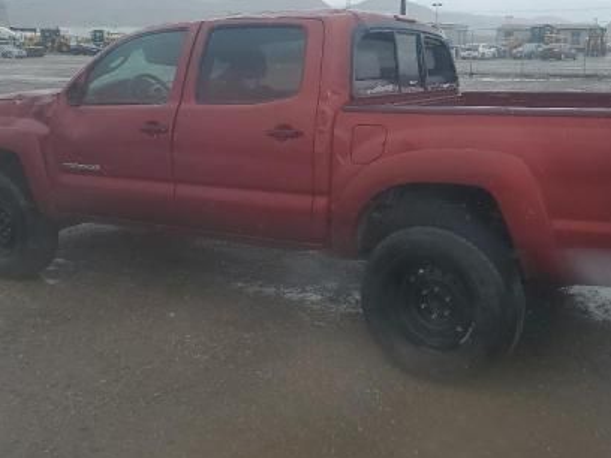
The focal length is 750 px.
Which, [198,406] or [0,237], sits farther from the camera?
[0,237]

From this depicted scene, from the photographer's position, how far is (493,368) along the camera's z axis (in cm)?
407

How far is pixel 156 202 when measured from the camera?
195 inches

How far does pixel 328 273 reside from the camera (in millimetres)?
5909

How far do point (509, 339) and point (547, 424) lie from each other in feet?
1.49

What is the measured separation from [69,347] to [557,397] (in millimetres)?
2779

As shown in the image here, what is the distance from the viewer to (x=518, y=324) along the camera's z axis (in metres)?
3.82

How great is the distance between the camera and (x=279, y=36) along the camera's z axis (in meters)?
4.47

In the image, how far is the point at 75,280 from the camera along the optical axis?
5.82 m

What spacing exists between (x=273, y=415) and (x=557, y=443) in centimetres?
134

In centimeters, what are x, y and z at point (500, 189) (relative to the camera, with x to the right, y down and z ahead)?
(96, -19, 363)

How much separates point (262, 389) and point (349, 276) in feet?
6.50

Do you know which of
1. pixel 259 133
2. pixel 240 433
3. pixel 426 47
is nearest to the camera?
pixel 240 433

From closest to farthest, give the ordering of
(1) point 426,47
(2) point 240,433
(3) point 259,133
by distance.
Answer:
(2) point 240,433, (3) point 259,133, (1) point 426,47

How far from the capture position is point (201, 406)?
384cm

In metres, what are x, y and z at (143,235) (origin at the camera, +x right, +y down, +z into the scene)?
(-1.49, 0.06, 7.05)

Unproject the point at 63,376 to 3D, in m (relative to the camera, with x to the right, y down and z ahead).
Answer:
(-1.30, 0.79, 4.20)

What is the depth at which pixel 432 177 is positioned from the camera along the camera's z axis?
3801 mm

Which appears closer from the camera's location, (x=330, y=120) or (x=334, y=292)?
(x=330, y=120)

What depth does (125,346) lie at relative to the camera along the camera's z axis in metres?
4.58

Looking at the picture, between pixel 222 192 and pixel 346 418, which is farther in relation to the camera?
pixel 222 192

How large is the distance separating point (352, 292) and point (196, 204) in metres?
1.37

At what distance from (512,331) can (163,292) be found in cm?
268
